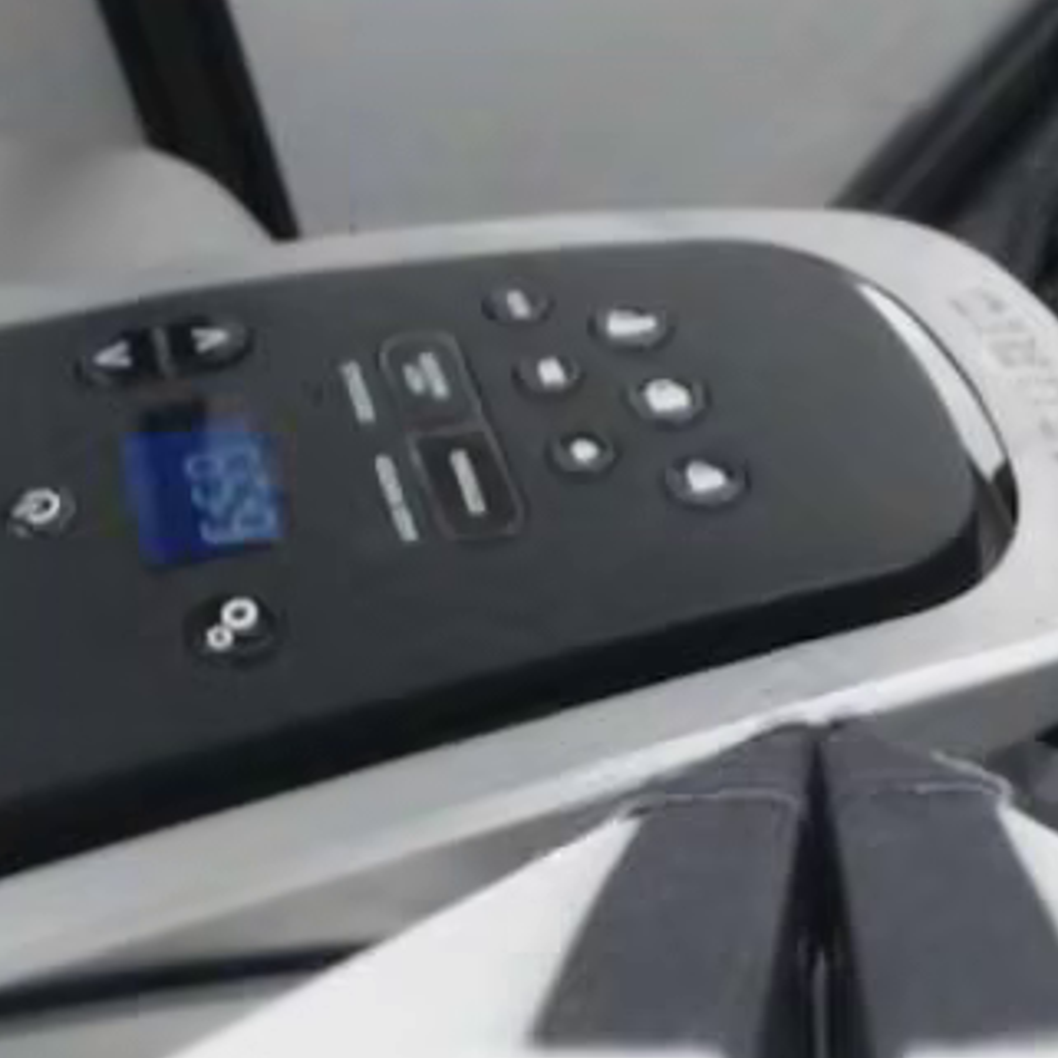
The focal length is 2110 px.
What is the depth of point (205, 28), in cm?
43.8
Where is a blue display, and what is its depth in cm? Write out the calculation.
Pixel: (202, 476)
Edge pixels: (132, 500), (274, 470)
Apparent span = sqrt((274 - 132)^2 + (500 - 470)^2) = 145 px
True span: about 1.7 cm
Distance from the camera = focal length * true span / apparent span = 2110 * 1.7 / 145 = 24.7 cm
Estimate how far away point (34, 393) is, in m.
0.264
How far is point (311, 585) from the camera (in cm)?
24.3
